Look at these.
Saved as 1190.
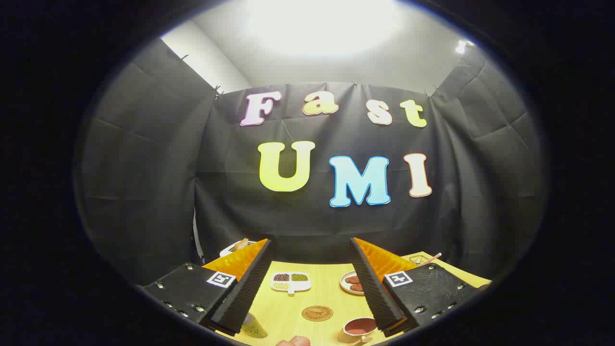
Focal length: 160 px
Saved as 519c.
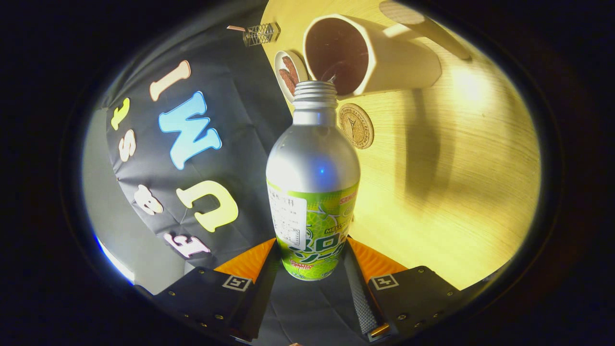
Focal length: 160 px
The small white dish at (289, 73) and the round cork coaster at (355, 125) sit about 270 millimeters from each other.
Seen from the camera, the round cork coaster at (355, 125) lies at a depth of 276 millimeters.
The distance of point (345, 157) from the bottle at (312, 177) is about 23 millimeters.
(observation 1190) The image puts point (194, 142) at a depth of 796 millimeters.
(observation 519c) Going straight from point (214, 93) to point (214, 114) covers 128 millimeters.
